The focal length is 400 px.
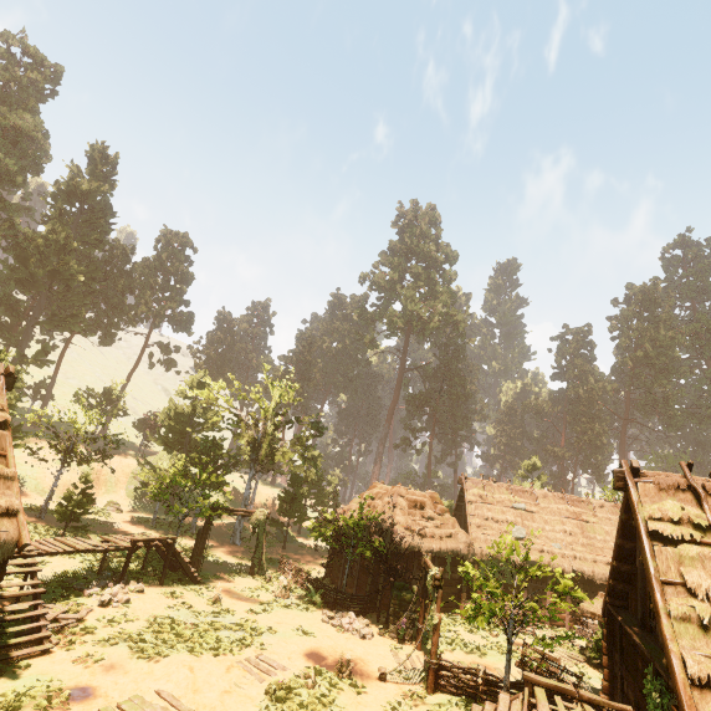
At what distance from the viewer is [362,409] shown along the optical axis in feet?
239

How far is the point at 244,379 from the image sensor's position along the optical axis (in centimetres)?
7201

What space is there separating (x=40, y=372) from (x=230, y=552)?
58.4 metres

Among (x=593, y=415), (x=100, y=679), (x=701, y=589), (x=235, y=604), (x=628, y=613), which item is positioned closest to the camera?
(x=701, y=589)

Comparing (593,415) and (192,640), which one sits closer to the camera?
(192,640)

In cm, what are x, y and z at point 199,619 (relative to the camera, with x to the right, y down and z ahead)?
(-607, 1036, 1539)

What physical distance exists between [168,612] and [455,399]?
163ft

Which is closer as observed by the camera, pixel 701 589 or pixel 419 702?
pixel 701 589

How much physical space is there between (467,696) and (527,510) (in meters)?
16.5

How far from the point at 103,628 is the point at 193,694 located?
488cm

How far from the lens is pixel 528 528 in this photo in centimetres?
2591

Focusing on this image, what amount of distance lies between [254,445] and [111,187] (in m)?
36.3

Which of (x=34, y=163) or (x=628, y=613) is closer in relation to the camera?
(x=628, y=613)

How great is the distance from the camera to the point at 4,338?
140 ft

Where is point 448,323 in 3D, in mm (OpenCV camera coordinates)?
(14622, -4841, 62165)

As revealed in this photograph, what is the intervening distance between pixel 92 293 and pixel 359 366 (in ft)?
132

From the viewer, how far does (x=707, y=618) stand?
723 cm

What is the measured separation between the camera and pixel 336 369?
239ft

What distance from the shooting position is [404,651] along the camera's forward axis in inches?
627

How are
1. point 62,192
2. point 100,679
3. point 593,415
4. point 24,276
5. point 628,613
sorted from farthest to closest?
1. point 593,415
2. point 62,192
3. point 24,276
4. point 628,613
5. point 100,679

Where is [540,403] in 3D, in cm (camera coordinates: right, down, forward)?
(3060, 802, 6485)

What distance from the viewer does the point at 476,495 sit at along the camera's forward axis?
91.4 feet

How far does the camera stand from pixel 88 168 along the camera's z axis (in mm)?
46288
